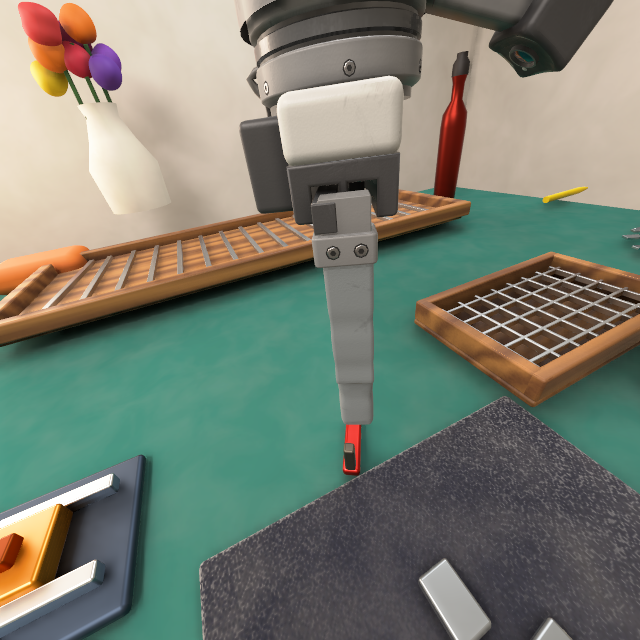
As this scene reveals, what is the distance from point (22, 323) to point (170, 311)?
0.186 metres

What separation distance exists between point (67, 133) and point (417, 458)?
2071mm

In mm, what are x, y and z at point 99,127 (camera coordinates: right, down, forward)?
(-895, -781, 1112)

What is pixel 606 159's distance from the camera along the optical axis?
61.75 inches

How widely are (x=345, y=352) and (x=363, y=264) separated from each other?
0.137ft

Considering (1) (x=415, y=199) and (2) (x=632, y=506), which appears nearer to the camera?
(2) (x=632, y=506)

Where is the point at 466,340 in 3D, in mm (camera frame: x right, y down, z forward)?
(157, 22, 294)

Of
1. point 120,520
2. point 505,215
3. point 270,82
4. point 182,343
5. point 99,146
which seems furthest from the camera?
point 99,146

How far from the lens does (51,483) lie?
0.242m

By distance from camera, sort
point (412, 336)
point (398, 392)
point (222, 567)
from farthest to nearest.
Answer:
point (412, 336) → point (398, 392) → point (222, 567)

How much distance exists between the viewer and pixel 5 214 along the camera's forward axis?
4.691 ft

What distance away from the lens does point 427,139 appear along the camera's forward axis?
7.201 ft

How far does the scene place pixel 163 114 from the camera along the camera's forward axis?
1.494 metres

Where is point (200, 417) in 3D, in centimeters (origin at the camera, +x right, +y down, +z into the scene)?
(-12.3, 10.1, 28.3)

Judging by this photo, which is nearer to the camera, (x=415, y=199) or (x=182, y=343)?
(x=182, y=343)

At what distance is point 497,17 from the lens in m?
0.098

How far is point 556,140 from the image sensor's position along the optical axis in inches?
68.72

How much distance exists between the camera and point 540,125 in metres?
1.796

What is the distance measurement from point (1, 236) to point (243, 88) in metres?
1.545

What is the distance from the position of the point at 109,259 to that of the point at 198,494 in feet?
2.045

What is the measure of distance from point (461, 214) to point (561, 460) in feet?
1.876

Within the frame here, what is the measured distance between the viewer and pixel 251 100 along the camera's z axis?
162.0 cm
